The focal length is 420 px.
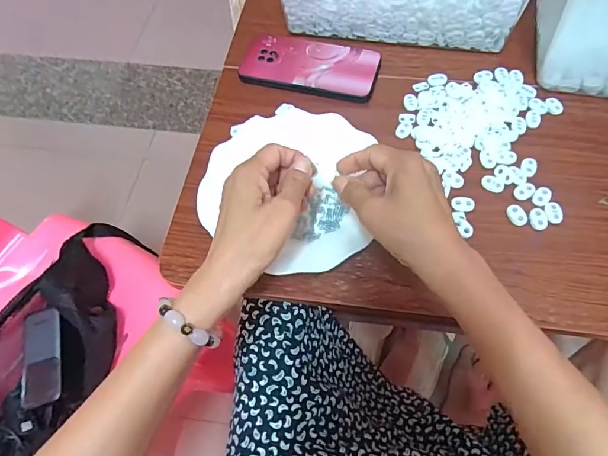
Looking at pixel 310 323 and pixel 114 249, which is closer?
pixel 310 323

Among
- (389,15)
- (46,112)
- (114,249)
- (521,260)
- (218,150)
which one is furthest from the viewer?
(46,112)

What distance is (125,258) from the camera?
0.698 metres

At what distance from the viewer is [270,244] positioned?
1.029 ft

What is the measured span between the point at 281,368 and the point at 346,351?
0.158m

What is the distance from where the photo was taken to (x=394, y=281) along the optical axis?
0.393m

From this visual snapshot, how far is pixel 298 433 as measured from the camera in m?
0.447

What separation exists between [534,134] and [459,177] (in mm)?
106

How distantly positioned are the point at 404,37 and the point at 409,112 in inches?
4.51

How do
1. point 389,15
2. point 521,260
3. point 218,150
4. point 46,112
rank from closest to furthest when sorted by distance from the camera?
point 521,260 → point 218,150 → point 389,15 → point 46,112

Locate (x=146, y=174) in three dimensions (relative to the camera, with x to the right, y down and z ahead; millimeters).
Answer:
(-419, -143, 1144)

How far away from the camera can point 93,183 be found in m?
1.112

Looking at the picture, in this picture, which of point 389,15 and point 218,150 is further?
point 389,15

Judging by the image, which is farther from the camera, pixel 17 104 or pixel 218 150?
pixel 17 104

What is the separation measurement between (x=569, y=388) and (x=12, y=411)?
2.150ft

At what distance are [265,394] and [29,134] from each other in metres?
0.979

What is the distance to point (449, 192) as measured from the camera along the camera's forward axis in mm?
424

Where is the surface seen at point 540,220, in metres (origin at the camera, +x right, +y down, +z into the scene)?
(0.232, -0.007, 0.399)

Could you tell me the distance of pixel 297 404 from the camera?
1.506 feet

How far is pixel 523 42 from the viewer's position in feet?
1.649

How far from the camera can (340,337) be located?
1.950ft

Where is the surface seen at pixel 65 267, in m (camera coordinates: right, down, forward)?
(-0.349, 0.058, 0.635)

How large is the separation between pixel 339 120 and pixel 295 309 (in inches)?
8.93
